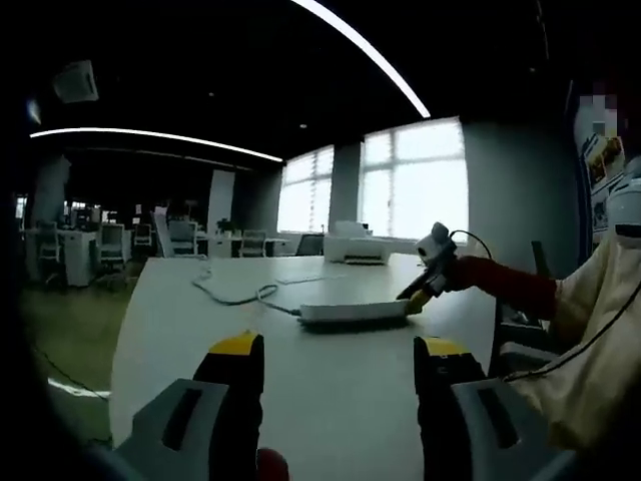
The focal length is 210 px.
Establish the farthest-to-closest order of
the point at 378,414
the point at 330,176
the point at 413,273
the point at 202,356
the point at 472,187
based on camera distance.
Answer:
1. the point at 330,176
2. the point at 472,187
3. the point at 413,273
4. the point at 202,356
5. the point at 378,414

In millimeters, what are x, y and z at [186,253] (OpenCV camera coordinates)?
(-2113, 180, 2442)

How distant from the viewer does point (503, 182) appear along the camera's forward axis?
1885 mm

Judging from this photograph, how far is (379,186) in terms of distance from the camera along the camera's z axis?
315.9cm

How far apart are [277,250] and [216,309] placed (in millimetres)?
3509

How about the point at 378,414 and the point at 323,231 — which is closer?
the point at 378,414

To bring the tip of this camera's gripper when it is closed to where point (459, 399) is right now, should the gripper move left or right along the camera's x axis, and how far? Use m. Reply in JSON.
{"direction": "right", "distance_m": 0.046}

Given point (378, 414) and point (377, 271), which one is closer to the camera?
point (378, 414)

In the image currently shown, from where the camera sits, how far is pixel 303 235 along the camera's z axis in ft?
10.366

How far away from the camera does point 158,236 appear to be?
2.985 ft

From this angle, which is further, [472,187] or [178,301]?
[472,187]

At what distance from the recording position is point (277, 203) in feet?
16.207

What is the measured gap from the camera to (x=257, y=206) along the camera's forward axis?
5539mm

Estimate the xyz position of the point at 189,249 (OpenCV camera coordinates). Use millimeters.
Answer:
(-2088, 124, 2488)

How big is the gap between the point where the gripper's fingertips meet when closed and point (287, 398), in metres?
0.112

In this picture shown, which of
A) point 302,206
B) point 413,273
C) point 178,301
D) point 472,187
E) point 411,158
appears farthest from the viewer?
point 302,206

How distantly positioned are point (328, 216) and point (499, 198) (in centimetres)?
285.5

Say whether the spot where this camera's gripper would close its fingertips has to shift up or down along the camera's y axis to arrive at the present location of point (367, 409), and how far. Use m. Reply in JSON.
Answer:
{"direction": "down", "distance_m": 0.104}

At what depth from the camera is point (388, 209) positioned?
3048 mm

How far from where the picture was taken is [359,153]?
11.015 ft

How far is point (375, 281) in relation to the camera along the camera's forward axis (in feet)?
2.511

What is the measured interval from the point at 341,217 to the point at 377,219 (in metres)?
0.678

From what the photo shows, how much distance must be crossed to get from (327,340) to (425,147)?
3059 millimetres

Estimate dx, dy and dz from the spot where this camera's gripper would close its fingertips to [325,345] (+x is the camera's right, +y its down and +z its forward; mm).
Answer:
(-12, 99, 150)

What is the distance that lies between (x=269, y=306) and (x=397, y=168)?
118.20 inches

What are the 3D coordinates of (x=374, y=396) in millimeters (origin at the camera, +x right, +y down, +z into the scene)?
(39, 155, 164)

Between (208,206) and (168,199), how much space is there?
120.6cm
